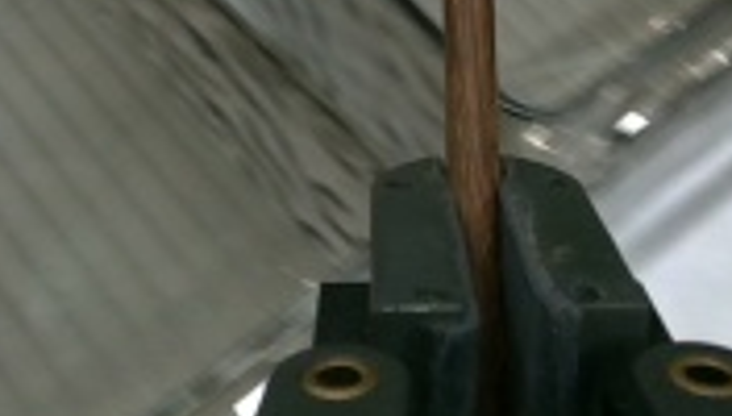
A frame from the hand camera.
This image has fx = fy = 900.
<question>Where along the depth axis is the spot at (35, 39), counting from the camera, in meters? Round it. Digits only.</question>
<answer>0.27</answer>
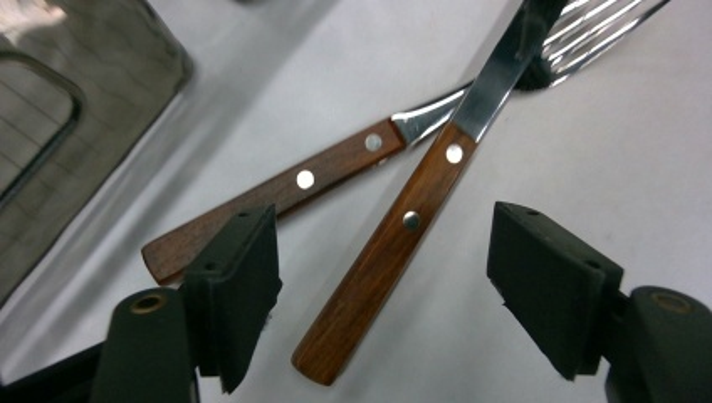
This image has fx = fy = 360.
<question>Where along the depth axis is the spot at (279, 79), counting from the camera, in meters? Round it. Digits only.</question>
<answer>0.14</answer>
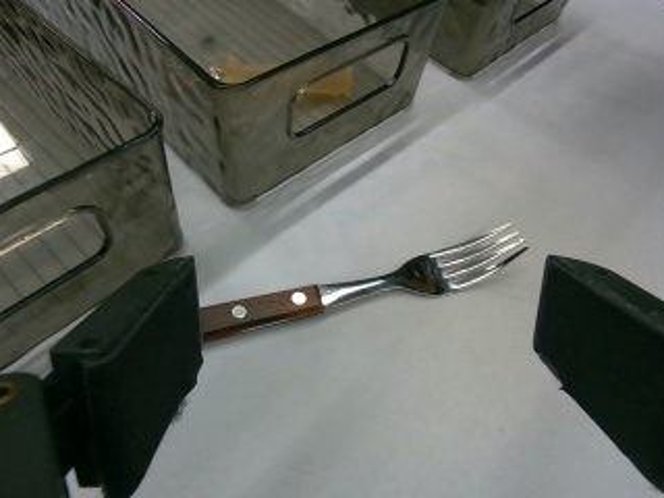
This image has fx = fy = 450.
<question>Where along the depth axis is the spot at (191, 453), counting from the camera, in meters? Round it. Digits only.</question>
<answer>0.17</answer>
